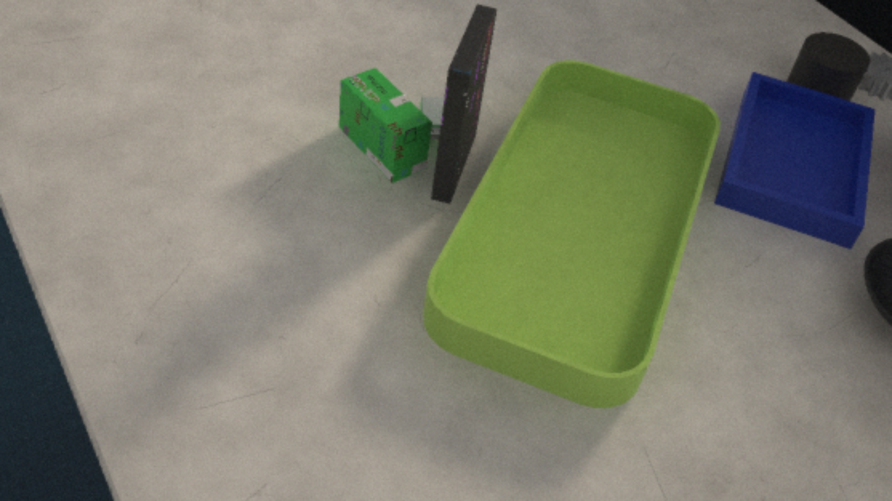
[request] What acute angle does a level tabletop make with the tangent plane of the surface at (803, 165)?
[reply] 0°
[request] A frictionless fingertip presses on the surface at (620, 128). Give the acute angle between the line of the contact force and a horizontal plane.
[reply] 90°
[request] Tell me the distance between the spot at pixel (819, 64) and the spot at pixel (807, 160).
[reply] 9 cm
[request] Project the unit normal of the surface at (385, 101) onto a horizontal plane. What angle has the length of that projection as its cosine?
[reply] 90°
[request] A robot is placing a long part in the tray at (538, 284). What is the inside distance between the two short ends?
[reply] 29 cm
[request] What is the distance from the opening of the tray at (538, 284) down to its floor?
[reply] 3 cm
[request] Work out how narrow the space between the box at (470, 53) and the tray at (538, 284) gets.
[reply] 2 cm
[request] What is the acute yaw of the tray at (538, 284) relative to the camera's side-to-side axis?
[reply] 68°
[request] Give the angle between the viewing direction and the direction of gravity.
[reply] 42°
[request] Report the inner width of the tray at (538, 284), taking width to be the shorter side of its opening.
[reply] 14 cm
